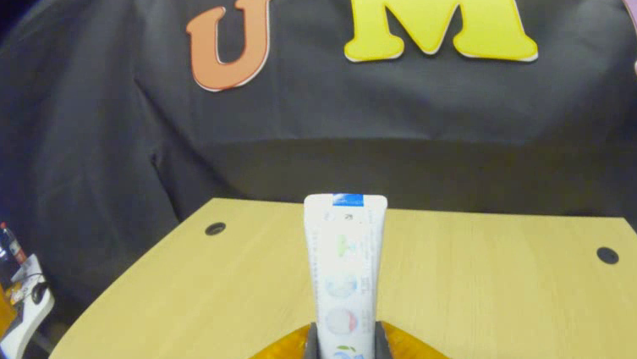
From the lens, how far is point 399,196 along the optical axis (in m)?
0.546

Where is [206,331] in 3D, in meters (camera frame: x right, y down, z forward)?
(-0.175, 0.245, 0.319)

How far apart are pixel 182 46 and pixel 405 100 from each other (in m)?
0.679

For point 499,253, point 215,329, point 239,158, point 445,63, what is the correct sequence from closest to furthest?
point 215,329 < point 499,253 < point 445,63 < point 239,158

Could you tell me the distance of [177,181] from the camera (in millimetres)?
863

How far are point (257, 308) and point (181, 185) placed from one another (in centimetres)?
66.6

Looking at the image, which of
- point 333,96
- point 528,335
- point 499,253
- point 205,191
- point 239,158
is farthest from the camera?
point 205,191

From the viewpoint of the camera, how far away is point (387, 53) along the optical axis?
1.528ft

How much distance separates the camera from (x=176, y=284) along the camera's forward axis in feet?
1.402

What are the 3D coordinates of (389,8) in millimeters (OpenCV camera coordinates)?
(122, -386, 423)

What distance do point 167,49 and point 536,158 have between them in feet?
3.348

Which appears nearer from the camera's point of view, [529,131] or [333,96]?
[529,131]

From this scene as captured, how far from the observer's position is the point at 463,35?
37.8 cm

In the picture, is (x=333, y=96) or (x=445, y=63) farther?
(x=333, y=96)

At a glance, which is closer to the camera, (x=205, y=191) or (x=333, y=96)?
(x=333, y=96)

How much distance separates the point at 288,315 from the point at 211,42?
754 mm

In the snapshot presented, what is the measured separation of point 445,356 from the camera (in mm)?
82

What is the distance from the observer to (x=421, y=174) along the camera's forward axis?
19.97 inches

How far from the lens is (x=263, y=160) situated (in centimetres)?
66.6

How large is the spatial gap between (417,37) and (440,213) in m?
0.398

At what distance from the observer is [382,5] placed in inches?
16.75

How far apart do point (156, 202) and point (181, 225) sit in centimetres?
30.4

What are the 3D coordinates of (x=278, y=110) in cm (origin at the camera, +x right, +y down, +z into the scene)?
(-9.4, -18.1, 60.8)
